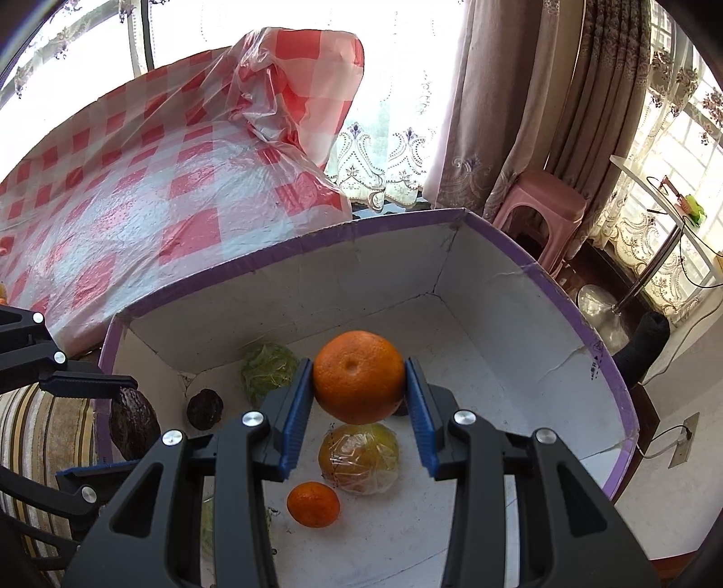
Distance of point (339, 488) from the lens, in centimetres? 18.2
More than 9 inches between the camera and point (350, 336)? No
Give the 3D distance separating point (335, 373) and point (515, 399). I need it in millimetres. 211
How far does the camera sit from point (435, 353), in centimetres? 26.2
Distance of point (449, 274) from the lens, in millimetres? 273
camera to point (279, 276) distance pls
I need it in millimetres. 200
